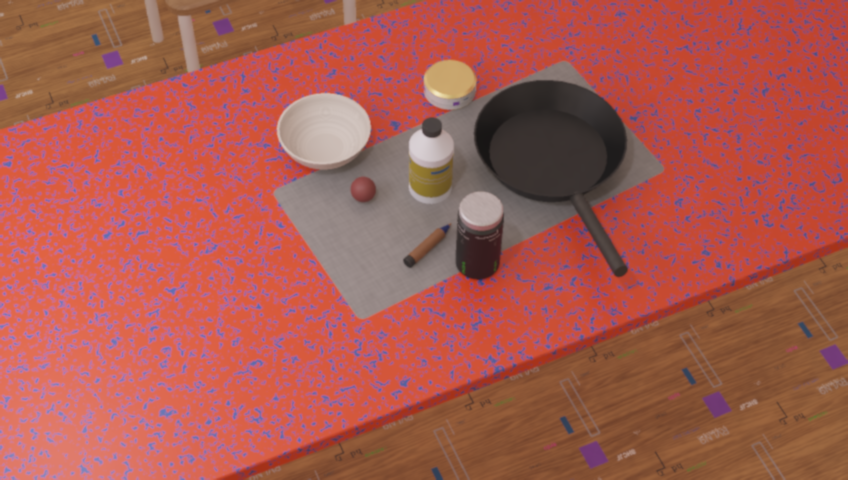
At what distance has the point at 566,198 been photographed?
6.940 feet

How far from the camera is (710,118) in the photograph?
2245mm

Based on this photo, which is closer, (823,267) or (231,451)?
(231,451)

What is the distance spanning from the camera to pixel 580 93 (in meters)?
2.224

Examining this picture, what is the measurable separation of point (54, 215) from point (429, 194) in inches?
22.60

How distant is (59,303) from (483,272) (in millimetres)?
621

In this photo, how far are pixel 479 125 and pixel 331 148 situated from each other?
0.778 feet

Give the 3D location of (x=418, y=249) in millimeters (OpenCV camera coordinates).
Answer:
(-8, 14, 2060)

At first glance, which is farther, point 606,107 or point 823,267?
point 823,267

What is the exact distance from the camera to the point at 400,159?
2.187 meters

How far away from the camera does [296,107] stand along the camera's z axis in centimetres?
219.3

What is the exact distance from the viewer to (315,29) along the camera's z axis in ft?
11.622

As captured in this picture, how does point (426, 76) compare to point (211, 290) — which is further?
point (426, 76)

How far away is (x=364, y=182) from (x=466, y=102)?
0.250 meters

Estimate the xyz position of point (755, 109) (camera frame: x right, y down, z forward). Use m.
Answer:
(0.541, -0.213, 2.258)

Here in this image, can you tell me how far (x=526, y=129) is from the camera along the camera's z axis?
7.288 ft

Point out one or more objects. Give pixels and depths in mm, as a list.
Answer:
- ball [363, 189]: 2105 mm
- bottle [431, 162]: 2055 mm

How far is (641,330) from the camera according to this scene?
300.9 cm
